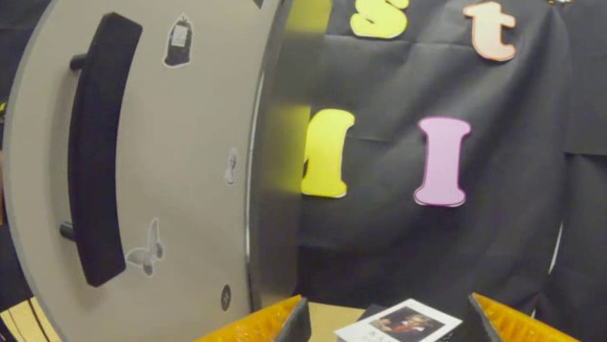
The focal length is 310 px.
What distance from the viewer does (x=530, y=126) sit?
742 millimetres

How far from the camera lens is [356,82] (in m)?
0.89

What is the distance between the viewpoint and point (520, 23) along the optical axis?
2.365 ft

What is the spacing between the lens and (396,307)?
24.51 inches

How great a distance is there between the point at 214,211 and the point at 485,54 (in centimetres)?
87.9

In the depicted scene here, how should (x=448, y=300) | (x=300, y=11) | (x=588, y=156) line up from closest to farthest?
(x=300, y=11) < (x=588, y=156) < (x=448, y=300)

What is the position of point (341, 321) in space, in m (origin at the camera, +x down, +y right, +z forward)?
(0.455, 0.084, 0.737)

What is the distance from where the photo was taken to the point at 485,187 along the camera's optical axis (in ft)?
2.58

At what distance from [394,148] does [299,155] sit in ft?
1.12

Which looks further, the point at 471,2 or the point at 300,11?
the point at 471,2

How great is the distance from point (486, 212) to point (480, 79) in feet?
1.52

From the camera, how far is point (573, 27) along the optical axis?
0.62 meters

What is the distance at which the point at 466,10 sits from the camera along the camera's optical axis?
0.77 metres

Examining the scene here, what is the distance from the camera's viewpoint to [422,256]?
83.7 centimetres

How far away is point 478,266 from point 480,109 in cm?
54.7

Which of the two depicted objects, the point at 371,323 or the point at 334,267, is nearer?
the point at 371,323

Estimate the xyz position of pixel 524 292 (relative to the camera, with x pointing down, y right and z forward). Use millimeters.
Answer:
(448, 715, 750)

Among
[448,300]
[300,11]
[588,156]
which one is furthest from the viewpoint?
[448,300]

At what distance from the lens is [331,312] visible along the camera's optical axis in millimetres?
791

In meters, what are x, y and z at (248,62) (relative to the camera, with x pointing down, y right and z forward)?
(-0.169, -0.083, 0.401)

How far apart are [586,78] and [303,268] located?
44.01 inches

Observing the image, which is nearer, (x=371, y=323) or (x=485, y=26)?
(x=371, y=323)

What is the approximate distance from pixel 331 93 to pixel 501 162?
1.836 ft
